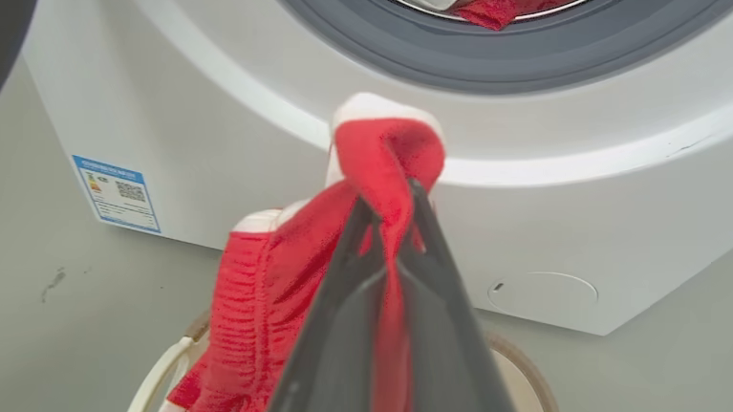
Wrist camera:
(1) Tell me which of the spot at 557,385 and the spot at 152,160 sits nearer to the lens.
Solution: the spot at 152,160
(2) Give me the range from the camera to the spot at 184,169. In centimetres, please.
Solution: 44.1 cm
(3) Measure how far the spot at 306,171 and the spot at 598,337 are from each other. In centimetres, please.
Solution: 43.0 cm
